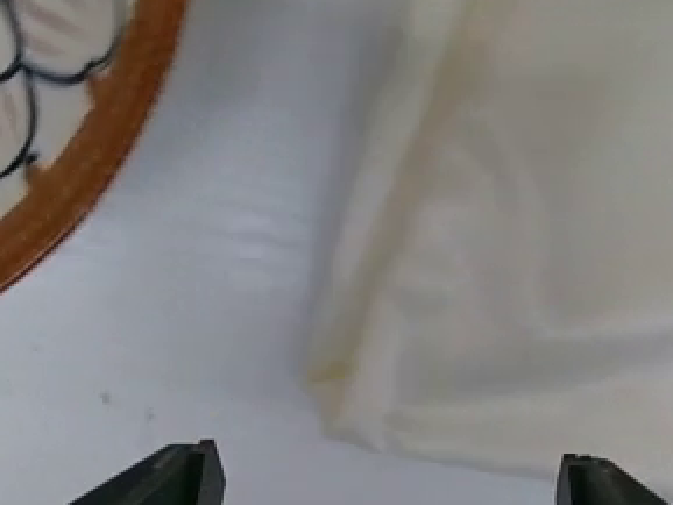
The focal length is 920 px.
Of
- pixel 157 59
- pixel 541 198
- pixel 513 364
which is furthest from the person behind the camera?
pixel 513 364

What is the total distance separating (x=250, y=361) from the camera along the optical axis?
0.23 metres

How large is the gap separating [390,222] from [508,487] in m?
0.09

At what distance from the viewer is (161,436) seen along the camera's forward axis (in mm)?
241

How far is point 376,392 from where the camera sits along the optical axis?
23.7 cm

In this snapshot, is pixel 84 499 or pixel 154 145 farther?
pixel 154 145

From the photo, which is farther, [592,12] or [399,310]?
[399,310]

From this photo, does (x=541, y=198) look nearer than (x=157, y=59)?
No

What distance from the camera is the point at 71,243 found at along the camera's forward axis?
215mm

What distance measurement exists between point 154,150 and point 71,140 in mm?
35

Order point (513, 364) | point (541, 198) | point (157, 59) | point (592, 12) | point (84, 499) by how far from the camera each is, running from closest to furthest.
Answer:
point (84, 499) < point (157, 59) < point (592, 12) < point (541, 198) < point (513, 364)

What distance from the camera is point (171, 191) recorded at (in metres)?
0.21

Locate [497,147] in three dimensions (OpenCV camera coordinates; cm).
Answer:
(3.6, -2.3, 20.8)

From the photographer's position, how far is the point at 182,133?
0.20 metres

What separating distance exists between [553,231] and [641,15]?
0.172ft

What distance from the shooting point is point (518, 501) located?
0.845ft

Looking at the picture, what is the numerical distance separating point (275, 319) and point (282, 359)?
12 millimetres

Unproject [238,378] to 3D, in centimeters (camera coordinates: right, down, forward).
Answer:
(-2.5, 3.2, 23.4)

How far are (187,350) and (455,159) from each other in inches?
3.17

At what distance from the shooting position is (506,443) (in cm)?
24.6

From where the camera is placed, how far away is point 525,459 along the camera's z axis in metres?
0.25

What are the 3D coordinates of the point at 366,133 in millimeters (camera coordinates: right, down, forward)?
(7, -26, 206)
